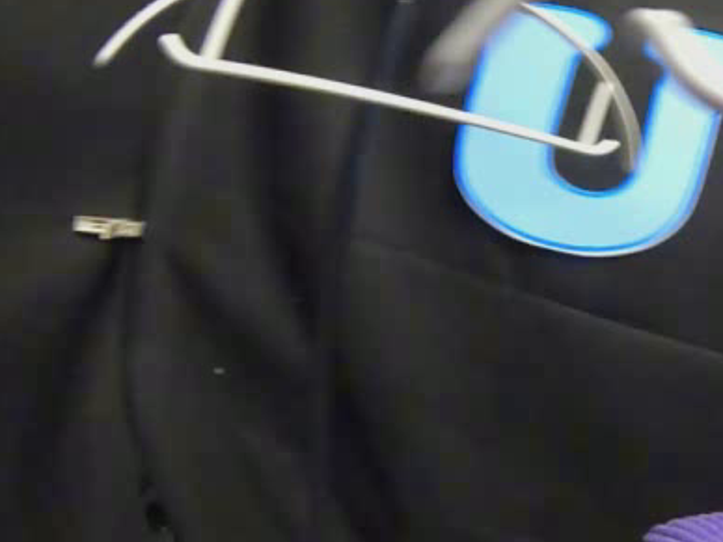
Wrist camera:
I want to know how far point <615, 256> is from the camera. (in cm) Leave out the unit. 58.0
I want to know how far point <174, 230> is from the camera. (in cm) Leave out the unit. 97.5
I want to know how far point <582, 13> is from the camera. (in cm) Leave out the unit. 59.4
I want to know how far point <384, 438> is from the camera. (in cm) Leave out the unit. 77.8
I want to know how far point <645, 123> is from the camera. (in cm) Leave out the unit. 55.6
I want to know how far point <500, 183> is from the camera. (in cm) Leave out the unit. 65.9
